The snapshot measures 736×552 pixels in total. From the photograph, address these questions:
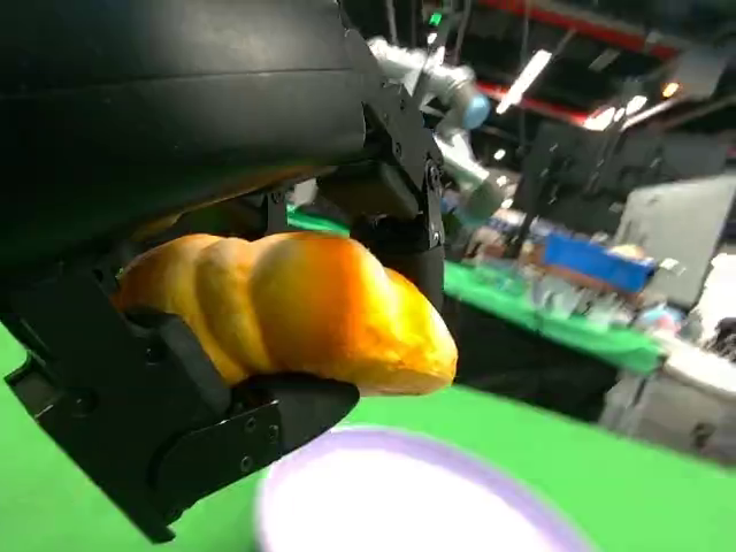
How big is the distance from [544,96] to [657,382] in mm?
5320

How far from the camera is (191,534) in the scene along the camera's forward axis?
0.749ft

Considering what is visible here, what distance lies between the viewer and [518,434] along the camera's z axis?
0.474 metres

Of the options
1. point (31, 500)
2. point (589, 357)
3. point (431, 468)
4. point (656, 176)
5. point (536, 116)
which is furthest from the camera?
point (536, 116)

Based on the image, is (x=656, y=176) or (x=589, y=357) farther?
(x=656, y=176)

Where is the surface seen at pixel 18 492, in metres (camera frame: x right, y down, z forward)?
(-0.173, 0.105, 0.219)

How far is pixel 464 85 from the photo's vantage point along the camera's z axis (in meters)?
1.756

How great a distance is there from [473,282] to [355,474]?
0.871m

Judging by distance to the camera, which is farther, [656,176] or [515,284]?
[656,176]

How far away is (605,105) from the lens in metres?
5.211

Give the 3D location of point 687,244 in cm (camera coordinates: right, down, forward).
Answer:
(88.0, -9.4, 126.2)

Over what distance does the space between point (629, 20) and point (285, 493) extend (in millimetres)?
4835

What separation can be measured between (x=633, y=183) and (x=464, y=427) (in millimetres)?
2113

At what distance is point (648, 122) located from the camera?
5254 mm

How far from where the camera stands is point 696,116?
4881 mm

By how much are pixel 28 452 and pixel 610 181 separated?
2.441 meters

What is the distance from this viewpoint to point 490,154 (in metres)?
5.710

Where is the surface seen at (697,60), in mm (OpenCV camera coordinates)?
(2774, -1875, 3842)

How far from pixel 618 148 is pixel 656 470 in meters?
2.082

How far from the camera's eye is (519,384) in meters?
0.951

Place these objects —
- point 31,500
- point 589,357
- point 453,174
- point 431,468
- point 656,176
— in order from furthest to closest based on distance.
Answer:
point 656,176 > point 453,174 > point 589,357 > point 431,468 > point 31,500

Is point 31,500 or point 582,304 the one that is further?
point 582,304

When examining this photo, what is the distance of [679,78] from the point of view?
12.966 ft
